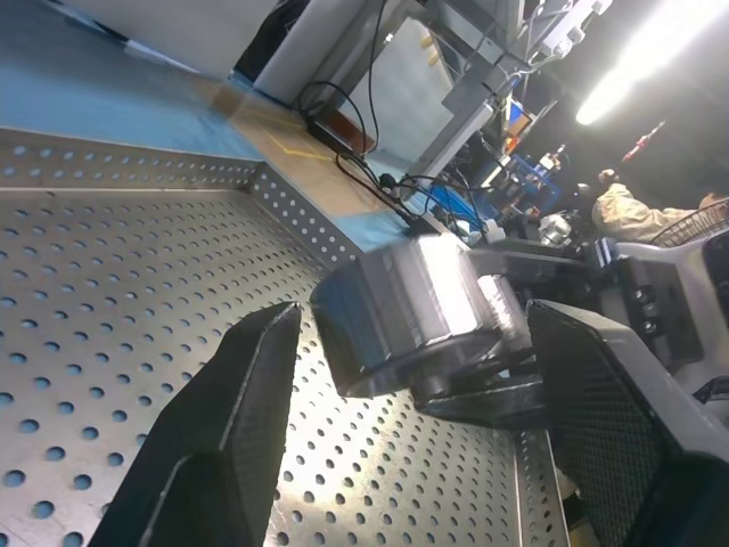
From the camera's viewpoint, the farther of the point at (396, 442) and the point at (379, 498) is the point at (396, 442).
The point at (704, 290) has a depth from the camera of 6.7 inches.
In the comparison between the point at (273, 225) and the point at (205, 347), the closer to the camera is the point at (205, 347).
